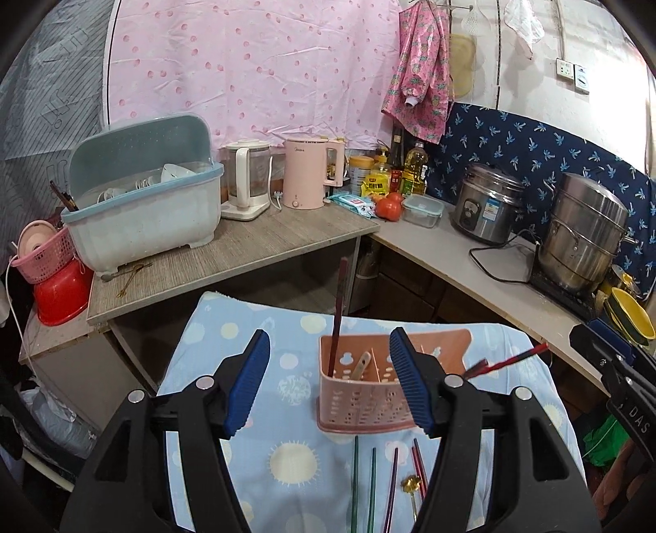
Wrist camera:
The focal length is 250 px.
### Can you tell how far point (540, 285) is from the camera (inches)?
21.5 in

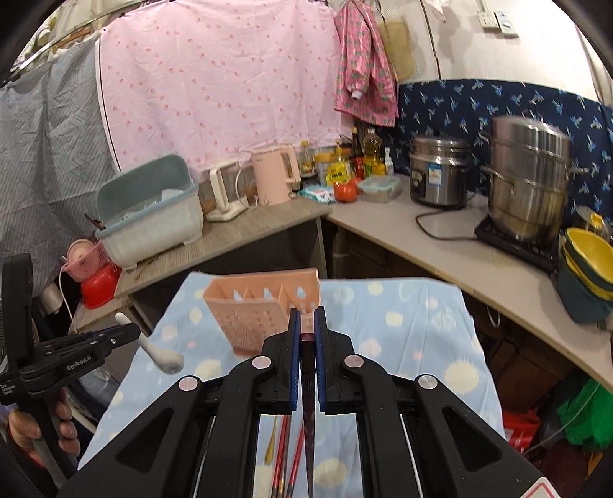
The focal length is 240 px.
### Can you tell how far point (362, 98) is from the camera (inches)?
39.3 in

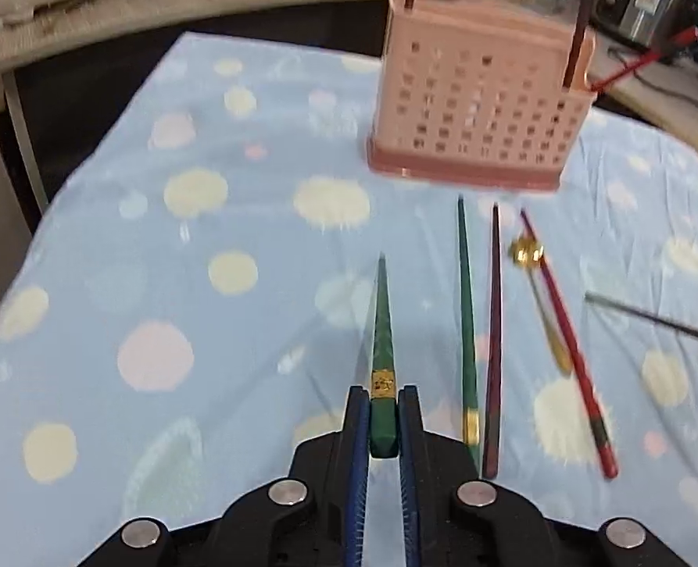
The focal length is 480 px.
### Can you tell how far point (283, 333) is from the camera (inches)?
11.4 in

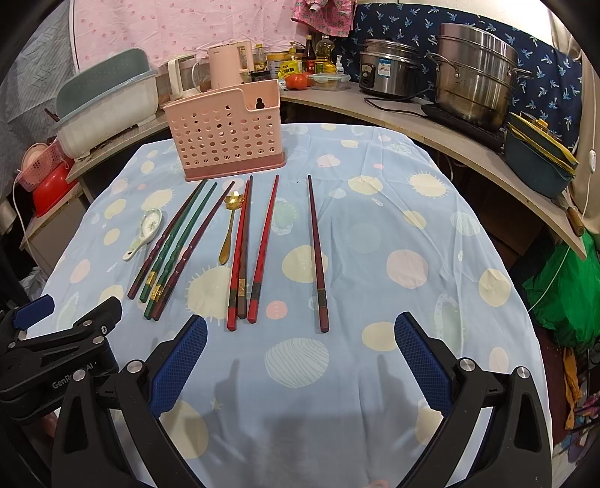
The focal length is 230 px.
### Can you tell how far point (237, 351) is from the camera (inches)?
7.0 in

